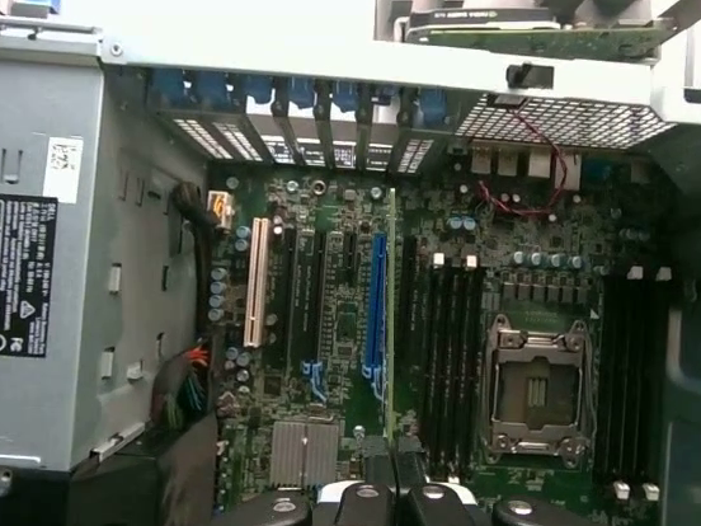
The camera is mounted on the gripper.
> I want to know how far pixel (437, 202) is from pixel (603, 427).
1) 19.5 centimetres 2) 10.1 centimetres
1) 19.5 centimetres
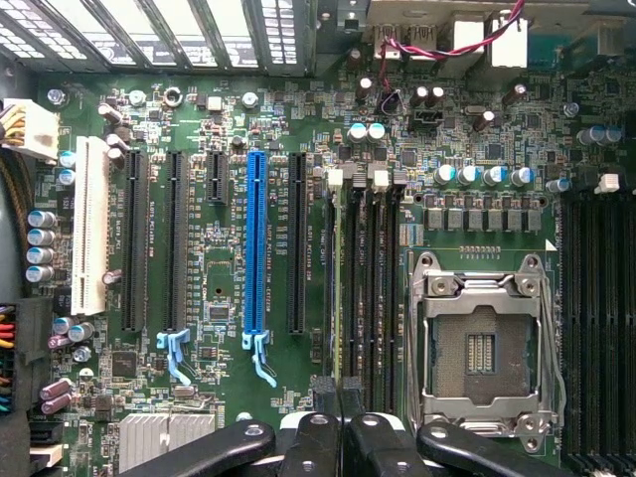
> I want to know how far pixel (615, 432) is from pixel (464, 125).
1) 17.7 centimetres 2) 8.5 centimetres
1) 17.7 centimetres
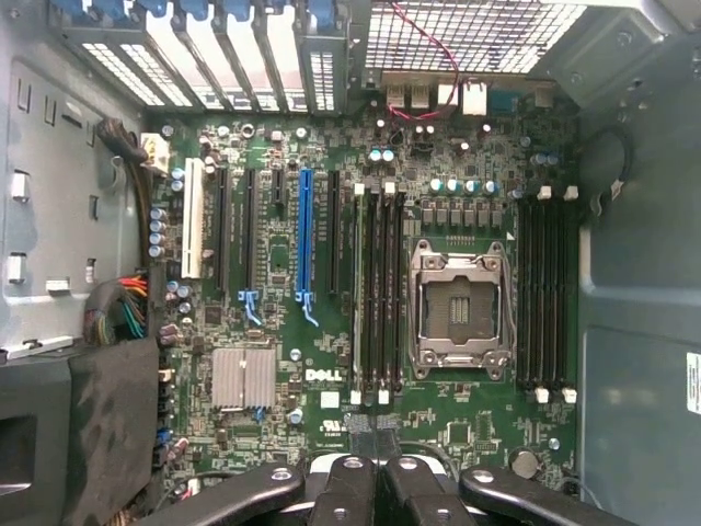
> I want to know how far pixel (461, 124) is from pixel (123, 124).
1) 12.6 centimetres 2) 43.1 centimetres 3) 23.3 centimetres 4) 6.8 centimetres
3) 23.3 centimetres
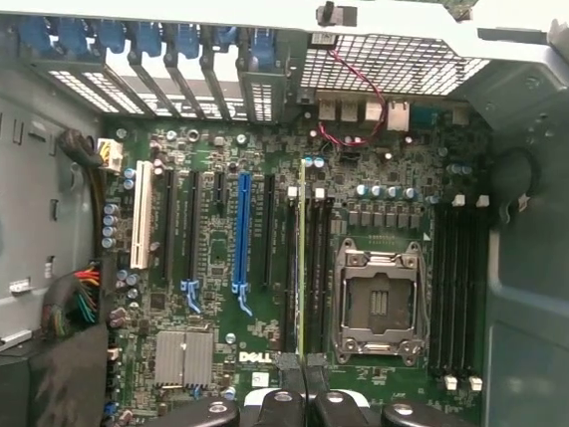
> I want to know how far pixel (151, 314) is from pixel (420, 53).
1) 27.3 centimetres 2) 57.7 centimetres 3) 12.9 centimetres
1) 27.3 centimetres
